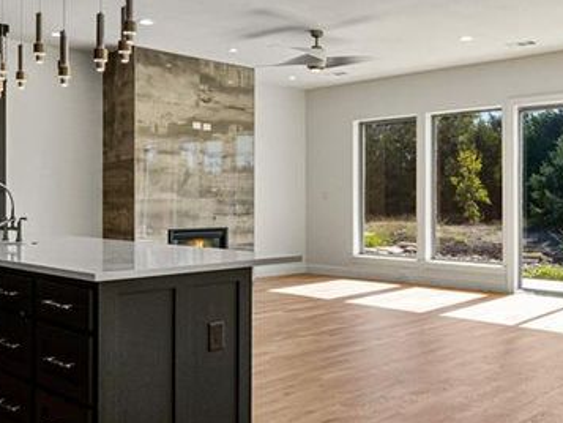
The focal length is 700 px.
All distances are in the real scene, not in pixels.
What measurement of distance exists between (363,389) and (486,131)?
18.5 feet

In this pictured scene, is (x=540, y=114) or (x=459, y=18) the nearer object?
(x=459, y=18)

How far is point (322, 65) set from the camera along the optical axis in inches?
279

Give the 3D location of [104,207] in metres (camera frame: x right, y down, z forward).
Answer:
(-2.22, -0.05, 8.94)

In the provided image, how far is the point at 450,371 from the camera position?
485 centimetres

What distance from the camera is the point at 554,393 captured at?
4.29m

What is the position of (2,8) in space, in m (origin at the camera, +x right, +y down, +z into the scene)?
(-2.52, -1.83, 6.46)

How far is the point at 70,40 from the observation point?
7.87 m

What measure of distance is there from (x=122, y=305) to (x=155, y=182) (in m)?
6.11

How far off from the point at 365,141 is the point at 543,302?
3832mm

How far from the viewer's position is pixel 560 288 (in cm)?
835

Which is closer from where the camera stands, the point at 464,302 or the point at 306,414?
the point at 306,414

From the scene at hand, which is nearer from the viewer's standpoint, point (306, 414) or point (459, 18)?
point (306, 414)

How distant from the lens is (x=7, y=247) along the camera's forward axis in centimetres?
397

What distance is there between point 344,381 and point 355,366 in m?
0.40

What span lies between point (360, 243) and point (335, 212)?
0.64 m

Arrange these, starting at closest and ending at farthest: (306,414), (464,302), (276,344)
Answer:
(306,414) → (276,344) → (464,302)

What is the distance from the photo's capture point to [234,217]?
31.9 feet

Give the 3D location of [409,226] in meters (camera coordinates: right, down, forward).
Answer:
(1.86, 0.22, 9.99)

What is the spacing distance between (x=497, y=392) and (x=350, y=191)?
647 centimetres

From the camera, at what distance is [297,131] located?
36.6 feet

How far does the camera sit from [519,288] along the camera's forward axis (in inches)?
344

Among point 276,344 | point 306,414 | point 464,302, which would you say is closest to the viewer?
point 306,414
